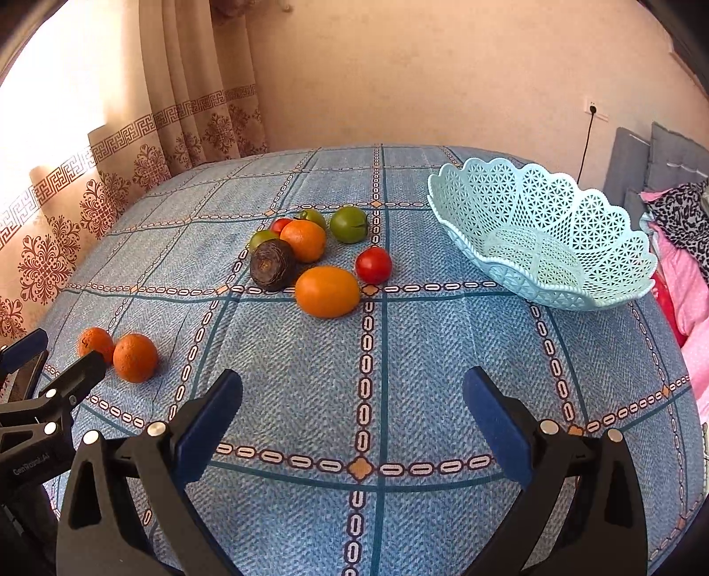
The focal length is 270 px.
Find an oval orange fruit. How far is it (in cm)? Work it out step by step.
Location: (326, 290)
Endpoints: (294, 291), (359, 291)
Span in the image = 359 - 294 = 65 px
Physical span ~ 4.4 cm
Distance from the camera = focal length * physical span / span in the image = 270 * 4.4 / 65 = 18.3 cm
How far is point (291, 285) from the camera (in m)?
0.219
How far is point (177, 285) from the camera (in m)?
0.229
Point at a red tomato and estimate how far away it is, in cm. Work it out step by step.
Location: (372, 266)
Endpoints: (365, 249), (382, 282)
Span in the image = sqrt((382 - 365)**2 + (282 - 249)**2) = 37 px
Physical span ~ 2.8 cm
Distance from the camera = focal length * physical span / span in the image = 270 * 2.8 / 37 = 20.4 cm
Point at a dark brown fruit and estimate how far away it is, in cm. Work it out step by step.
Location: (271, 266)
Endpoints: (272, 239), (272, 291)
Span in the image = 291 - 239 = 52 px
Physical span ~ 4.1 cm
Distance from the camera = focal length * physical span / span in the image = 270 * 4.1 / 52 = 21.3 cm
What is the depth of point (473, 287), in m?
0.196
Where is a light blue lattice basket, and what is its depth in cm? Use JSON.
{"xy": [552, 240], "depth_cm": 21.9}
